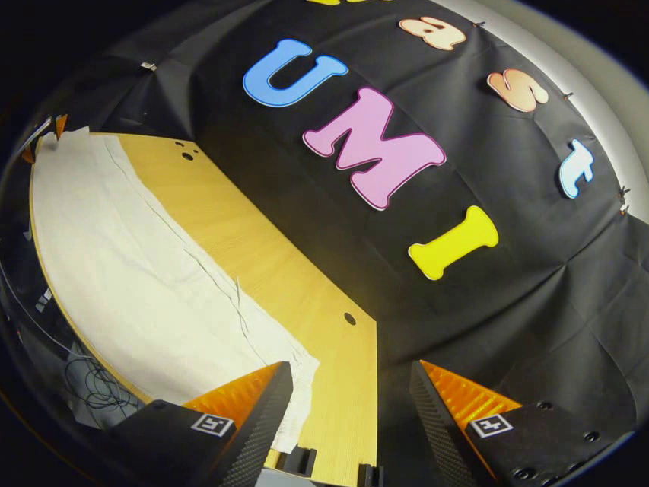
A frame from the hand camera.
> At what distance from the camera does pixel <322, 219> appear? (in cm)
About 81.6 centimetres
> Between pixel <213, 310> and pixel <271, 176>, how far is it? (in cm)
About 57.7 centimetres
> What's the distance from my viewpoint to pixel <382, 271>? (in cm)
About 82.3 centimetres
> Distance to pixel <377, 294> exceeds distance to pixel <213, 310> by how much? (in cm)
About 46.3 centimetres
